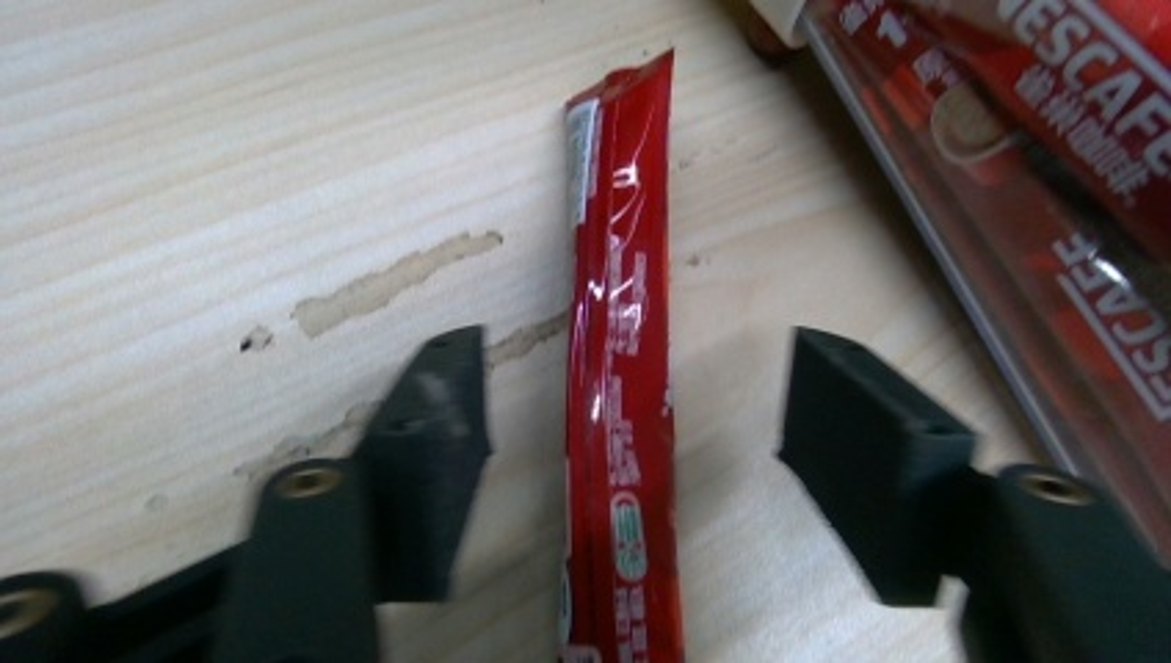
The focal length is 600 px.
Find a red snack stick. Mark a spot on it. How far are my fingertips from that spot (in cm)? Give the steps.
Where the fingertips would meet: at (636, 371), depth ~ 11.4 cm
Red snack stick: at (620, 587), depth ~ 9.5 cm
Ahead = object depth - fingertip depth = 9.5 - 11.4 = -1.9 cm
Right of the fingertips ~ -0.4 cm
Down from the fingertips ~ 3.3 cm
Distance = sqrt(ahead**2 + right**2 + down**2) = sqrt((-1.9)**2 + (-0.4)**2 + 3.3**2) = 3.8 cm
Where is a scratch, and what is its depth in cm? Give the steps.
Pixel: (324, 310)
Opposite edges: (300, 322), (499, 234)
Size in pixels = sqrt((499 - 300)**2 + (322 - 234)**2) = 218 px
Real size ~ 4.4 cm
Depth = focal length * real size / size in pixels = 600 * 4.4 / 218 = 12.1 cm
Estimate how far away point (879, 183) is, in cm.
14.5
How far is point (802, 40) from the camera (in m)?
0.130
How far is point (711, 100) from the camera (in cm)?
14.8
